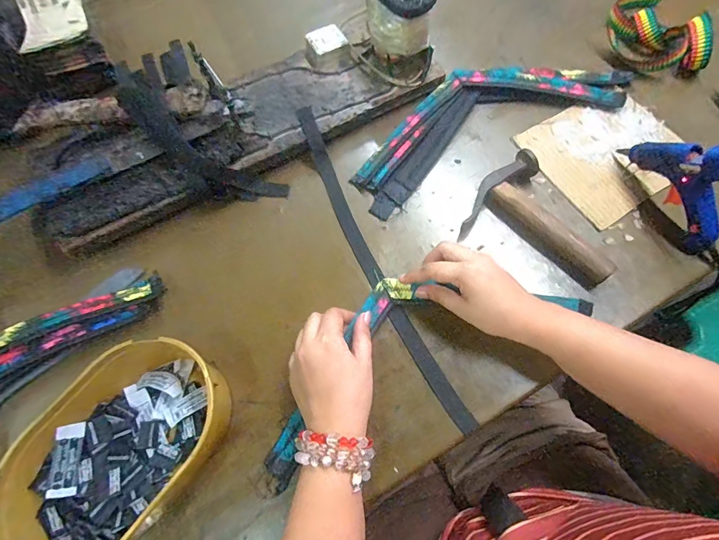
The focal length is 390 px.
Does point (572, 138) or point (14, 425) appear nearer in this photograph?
point (14, 425)

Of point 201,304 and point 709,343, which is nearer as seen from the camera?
point 201,304

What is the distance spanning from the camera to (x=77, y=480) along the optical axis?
1.119 ft

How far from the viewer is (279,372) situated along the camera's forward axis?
0.401m

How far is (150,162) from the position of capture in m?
0.448

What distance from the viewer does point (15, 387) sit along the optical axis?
1.287ft

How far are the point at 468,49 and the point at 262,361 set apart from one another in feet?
1.726

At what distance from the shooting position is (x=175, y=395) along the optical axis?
0.368m

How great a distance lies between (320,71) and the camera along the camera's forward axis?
526mm

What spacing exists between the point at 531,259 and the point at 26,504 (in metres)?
0.516

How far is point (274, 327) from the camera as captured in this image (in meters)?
0.421

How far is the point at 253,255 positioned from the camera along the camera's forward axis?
453 millimetres

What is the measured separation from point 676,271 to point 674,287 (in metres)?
0.019

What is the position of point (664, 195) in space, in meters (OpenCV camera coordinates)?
(0.346, -0.084, 0.421)

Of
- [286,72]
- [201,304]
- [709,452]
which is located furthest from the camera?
[286,72]

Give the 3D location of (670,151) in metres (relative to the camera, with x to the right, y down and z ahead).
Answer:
(0.319, -0.121, 0.383)

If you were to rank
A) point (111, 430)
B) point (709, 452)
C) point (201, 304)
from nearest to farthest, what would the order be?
point (709, 452), point (111, 430), point (201, 304)

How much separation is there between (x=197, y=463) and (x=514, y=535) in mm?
290

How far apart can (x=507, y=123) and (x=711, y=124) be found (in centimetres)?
26.8

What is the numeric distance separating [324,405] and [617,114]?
0.503 meters

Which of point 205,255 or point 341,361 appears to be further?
point 205,255

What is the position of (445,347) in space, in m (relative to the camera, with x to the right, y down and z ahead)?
(0.089, 0.079, 0.389)

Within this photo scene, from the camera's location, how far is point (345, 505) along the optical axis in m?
0.292
